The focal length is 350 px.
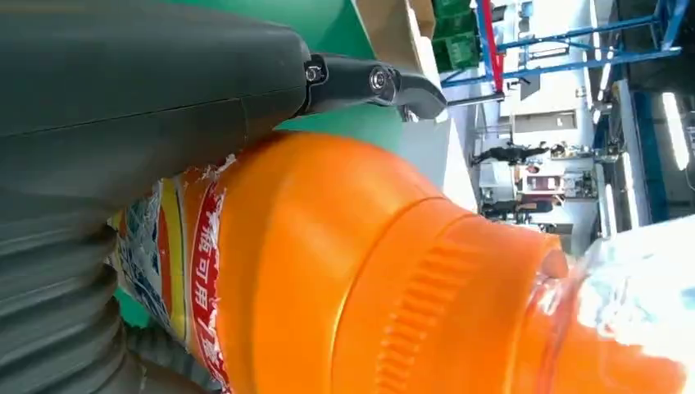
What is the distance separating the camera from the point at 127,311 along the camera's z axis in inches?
13.11
